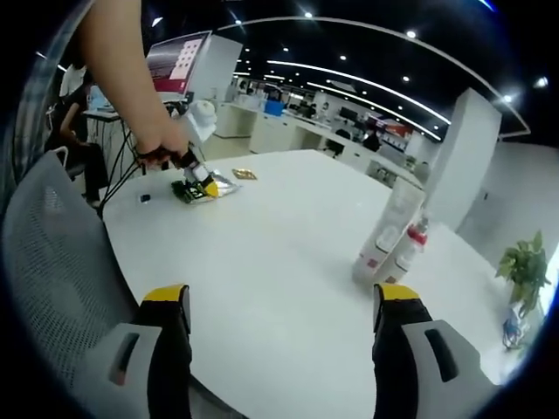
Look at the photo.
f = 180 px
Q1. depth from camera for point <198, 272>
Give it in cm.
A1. ~22.4cm.

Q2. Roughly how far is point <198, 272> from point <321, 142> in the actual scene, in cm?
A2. ~354.4cm.

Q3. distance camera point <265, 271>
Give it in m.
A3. ~0.263m.

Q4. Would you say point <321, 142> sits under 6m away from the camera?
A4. Yep.

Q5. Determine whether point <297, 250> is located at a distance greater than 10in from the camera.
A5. Yep.

